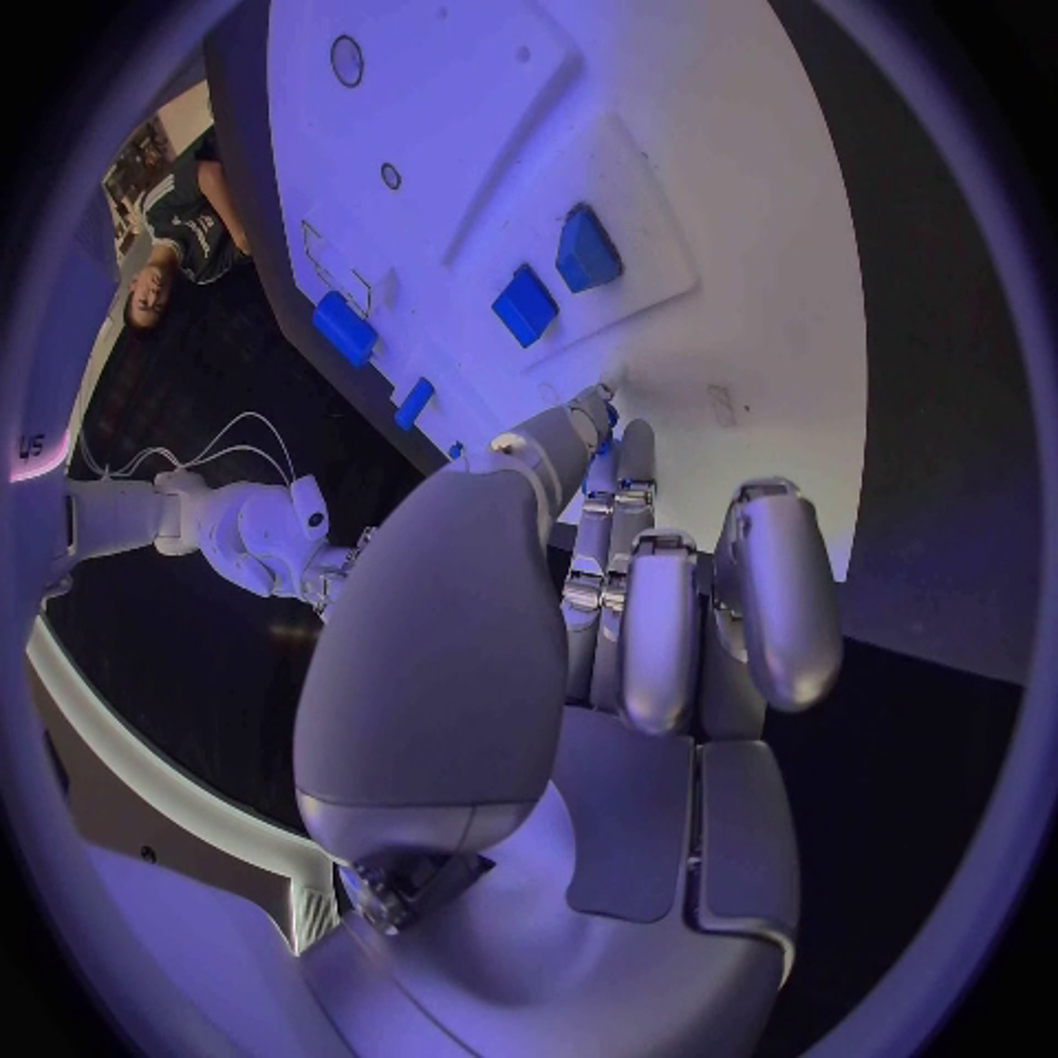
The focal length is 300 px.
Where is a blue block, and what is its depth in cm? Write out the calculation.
Location: (527, 307)
Edge pixels: (509, 285), (544, 330)
Span in pixels = √((544 - 509)² + (330 - 285)²) = 57 px
Physical span ≈ 2.1 cm
Distance = focal length · physical span / span in pixels = 300 · 2.1 / 57 = 11.1 cm
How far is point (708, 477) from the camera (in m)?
0.149
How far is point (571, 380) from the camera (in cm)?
15.8
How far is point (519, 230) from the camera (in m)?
0.094
